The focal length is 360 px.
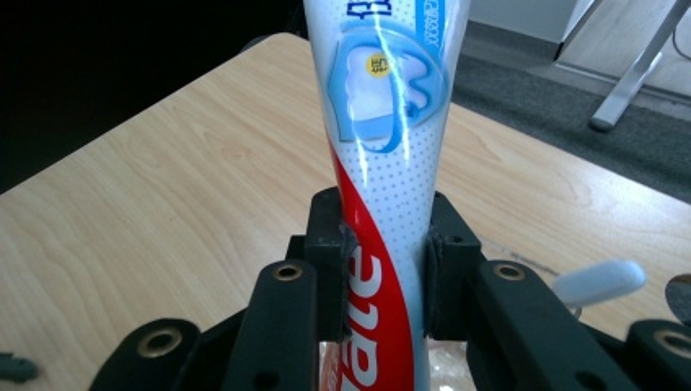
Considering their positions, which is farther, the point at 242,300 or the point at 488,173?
the point at 488,173

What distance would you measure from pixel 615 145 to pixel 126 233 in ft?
4.39

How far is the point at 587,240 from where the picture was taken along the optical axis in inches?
10.92

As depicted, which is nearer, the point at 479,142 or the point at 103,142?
the point at 479,142

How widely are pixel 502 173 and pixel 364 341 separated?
0.946 ft

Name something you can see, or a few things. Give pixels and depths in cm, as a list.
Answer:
- tube (383,196): 7.7 cm
- pale toothbrush handle (598,282): 12.7 cm

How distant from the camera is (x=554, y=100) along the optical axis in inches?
49.86

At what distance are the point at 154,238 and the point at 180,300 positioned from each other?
0.07 metres

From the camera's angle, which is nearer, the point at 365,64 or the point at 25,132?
the point at 365,64

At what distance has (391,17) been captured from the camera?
7.5 centimetres

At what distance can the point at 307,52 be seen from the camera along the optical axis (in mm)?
480

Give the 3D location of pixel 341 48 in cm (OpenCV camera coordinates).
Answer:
(-0.1, -3.2, 7.6)

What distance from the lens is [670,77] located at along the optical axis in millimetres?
1266

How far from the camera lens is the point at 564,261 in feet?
0.88

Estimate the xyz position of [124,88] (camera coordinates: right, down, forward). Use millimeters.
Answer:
(-415, -201, 663)

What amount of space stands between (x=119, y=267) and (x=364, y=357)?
30.3cm

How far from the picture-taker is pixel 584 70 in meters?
1.34

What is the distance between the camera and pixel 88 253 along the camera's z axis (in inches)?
12.53
